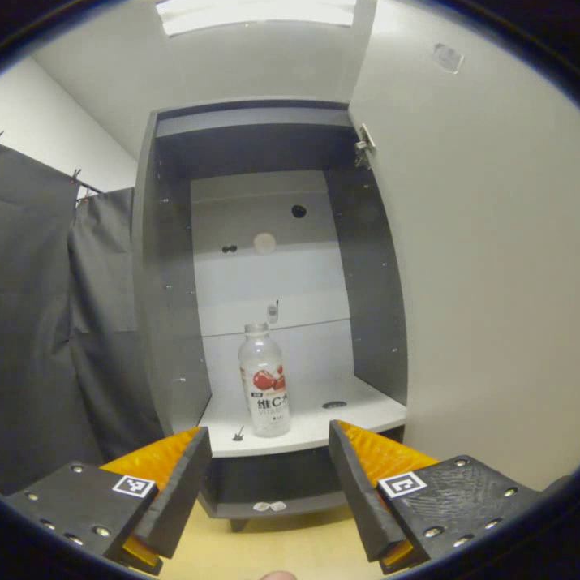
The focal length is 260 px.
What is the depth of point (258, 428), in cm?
34.7
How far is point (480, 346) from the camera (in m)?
0.170
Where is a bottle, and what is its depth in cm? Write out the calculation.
Pixel: (261, 367)
Edge pixels: (242, 383), (285, 376)
Size in the image = sqrt((285 - 242)^2 + (383 - 376)^2) = 44 px
Actual size: about 6.1 cm
Distance from the camera = focal length * actual size / size in the image = 260 * 6.1 / 44 = 36.0 cm
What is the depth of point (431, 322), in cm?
25.2
